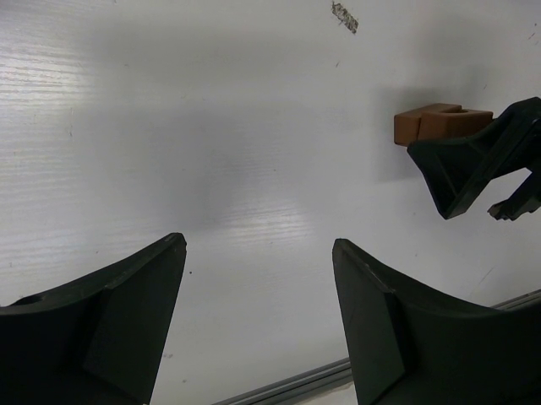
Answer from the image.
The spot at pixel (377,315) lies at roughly 3.4 inches from the camera.
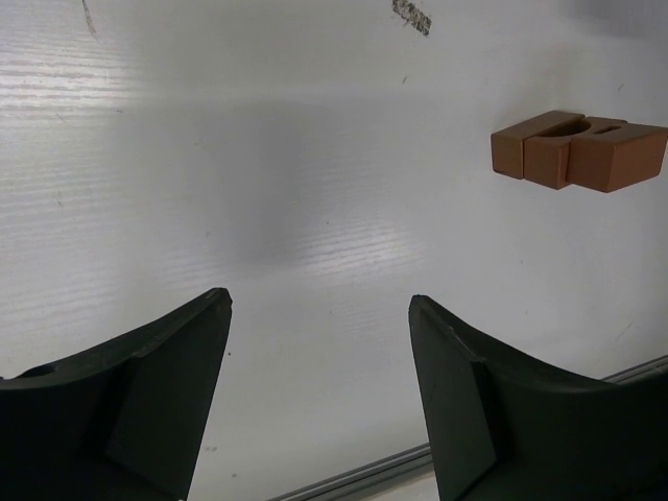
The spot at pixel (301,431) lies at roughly 13.7 inches from the camera.
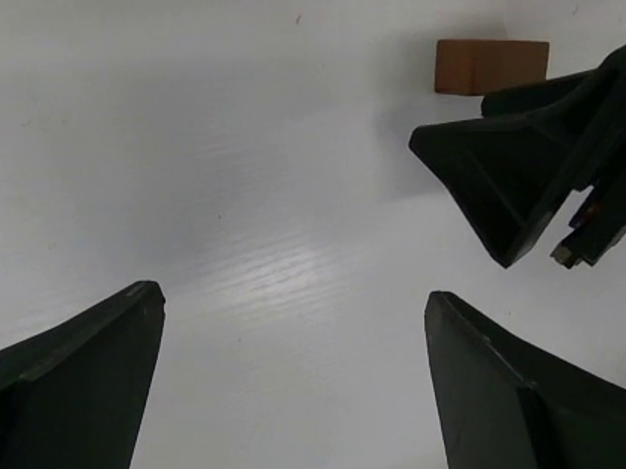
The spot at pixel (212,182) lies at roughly 11.5 inches from the camera.
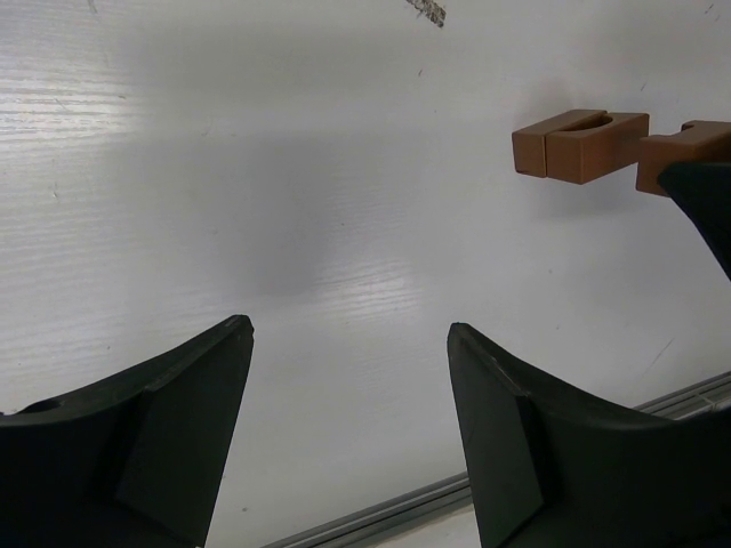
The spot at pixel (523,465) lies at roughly 3.0 inches from the camera.
